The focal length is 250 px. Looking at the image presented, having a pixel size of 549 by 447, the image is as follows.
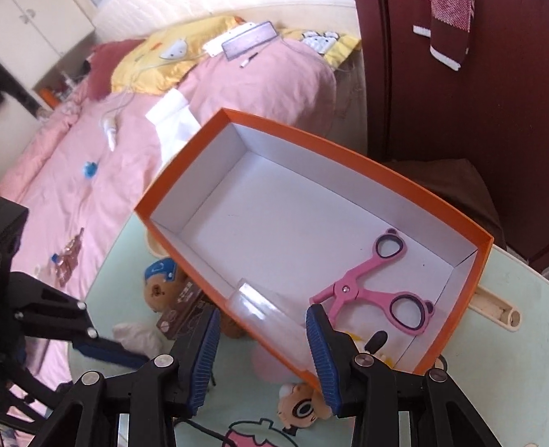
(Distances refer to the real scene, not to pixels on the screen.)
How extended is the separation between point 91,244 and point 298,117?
1.640 feet

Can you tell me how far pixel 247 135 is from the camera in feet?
0.785

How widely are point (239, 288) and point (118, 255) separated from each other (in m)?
0.220

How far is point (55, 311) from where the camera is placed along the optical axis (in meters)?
0.118

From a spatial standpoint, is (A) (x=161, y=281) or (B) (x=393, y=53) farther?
(B) (x=393, y=53)

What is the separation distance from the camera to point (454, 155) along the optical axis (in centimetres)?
57.6

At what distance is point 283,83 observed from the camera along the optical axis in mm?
461

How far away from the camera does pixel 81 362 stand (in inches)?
8.64

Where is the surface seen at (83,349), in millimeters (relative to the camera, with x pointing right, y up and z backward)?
(-129, -82, -120)

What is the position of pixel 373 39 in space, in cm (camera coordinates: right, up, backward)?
(24.0, 44.6, -46.1)

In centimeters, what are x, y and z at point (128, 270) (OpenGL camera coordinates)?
(-17.0, -5.3, -25.9)

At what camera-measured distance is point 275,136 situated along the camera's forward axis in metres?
0.208

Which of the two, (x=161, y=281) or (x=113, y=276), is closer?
(x=161, y=281)

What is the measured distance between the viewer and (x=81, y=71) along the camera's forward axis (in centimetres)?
129.6

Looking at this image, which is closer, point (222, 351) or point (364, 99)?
point (222, 351)

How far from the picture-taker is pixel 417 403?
0.058 m

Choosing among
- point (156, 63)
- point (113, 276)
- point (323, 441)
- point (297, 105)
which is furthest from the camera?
point (156, 63)

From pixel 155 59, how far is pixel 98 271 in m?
0.657

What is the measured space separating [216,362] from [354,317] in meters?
0.120

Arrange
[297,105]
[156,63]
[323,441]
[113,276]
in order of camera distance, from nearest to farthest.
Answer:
[323,441]
[113,276]
[297,105]
[156,63]

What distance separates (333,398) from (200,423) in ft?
0.574

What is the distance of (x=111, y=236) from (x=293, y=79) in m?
0.476

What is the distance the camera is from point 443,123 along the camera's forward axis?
528 millimetres
